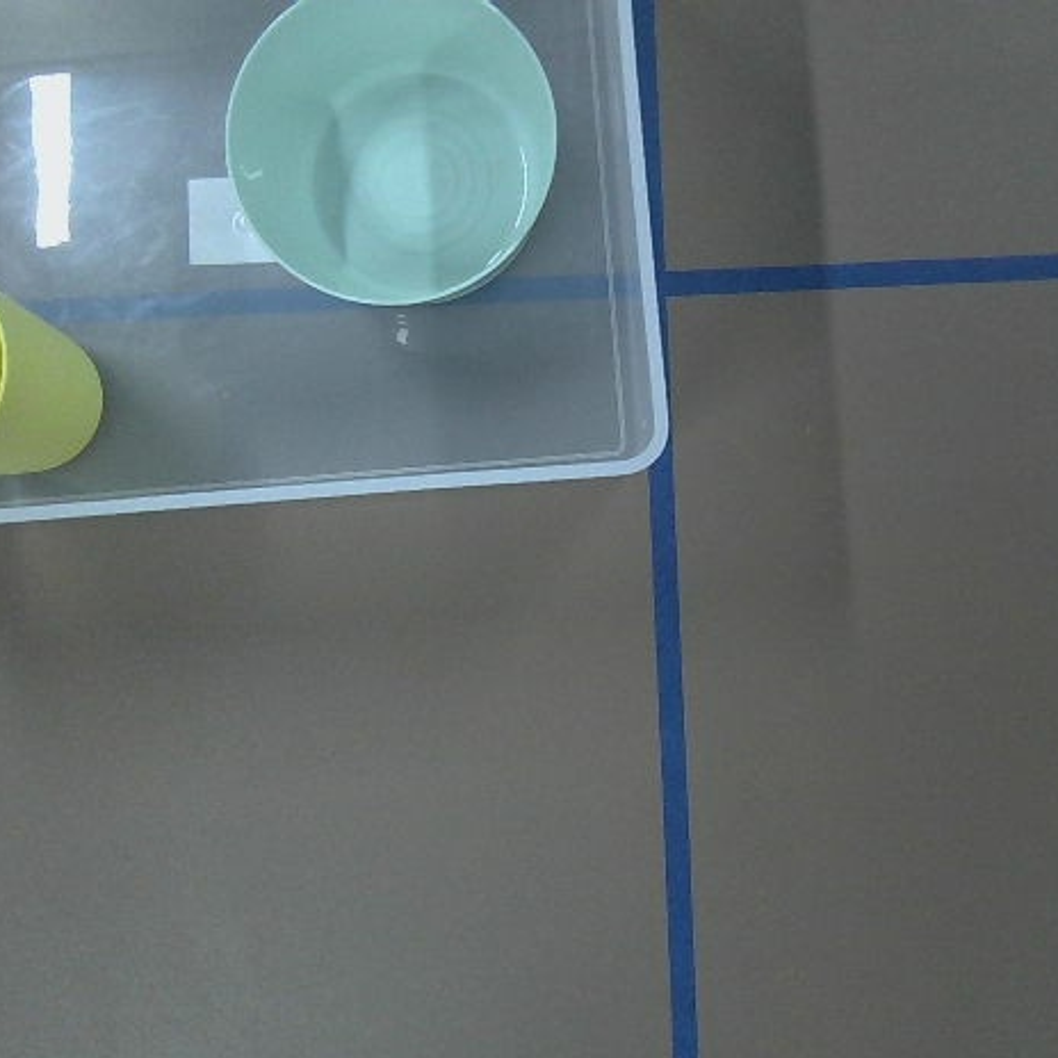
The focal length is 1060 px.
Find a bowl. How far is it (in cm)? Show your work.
Location: (388, 124)
Endpoints: (226, 152), (555, 152)
Span in the image = 555 − 226 = 329 px
Real span ≈ 12.1 cm
Depth = focal length × real span / span in the image = 1060 × 12.1 / 329 = 39.0 cm
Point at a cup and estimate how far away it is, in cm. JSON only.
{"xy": [10, 393], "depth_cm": 35.1}
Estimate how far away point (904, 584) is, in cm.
42.5
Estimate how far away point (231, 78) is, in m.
0.429
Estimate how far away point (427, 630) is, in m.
0.426
